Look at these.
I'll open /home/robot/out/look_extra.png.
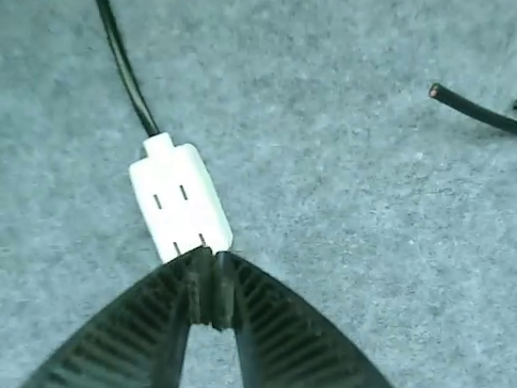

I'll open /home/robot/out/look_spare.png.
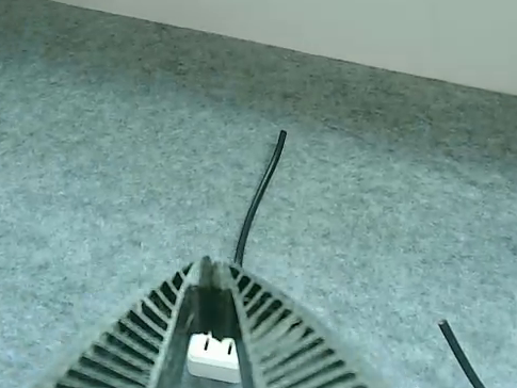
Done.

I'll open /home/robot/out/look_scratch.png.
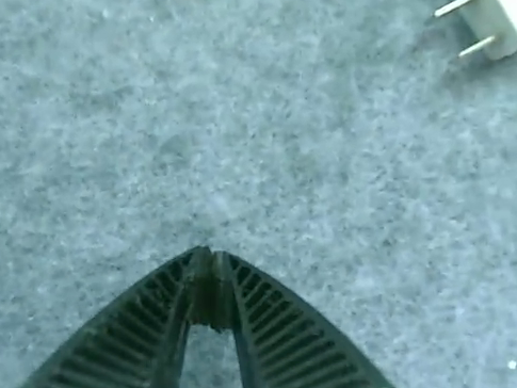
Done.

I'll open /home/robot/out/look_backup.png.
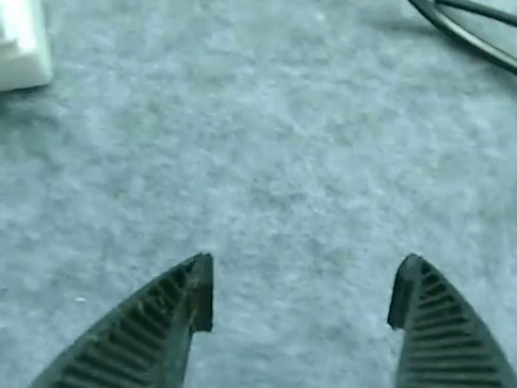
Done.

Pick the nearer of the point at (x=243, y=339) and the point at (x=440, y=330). point at (x=440, y=330)
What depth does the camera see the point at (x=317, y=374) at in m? 0.140
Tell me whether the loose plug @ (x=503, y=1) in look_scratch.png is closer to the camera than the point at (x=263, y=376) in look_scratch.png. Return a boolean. False
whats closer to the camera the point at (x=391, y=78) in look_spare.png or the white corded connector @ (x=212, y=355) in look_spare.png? white corded connector @ (x=212, y=355) in look_spare.png
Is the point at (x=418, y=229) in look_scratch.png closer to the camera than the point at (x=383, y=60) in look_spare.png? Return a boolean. True
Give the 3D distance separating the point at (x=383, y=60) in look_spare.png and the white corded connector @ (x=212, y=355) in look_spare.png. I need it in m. 0.305
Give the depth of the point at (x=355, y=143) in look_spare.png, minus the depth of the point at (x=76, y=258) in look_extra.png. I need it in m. 0.145
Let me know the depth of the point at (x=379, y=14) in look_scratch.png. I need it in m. 0.135
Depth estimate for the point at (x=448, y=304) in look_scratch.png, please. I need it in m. 0.132
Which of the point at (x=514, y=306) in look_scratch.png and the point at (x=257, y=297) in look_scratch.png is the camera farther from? point at (x=514, y=306) in look_scratch.png
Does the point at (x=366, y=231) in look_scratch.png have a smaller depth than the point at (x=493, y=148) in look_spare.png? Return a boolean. True
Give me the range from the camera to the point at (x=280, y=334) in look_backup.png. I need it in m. 0.142
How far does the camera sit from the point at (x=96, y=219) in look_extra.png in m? 0.216
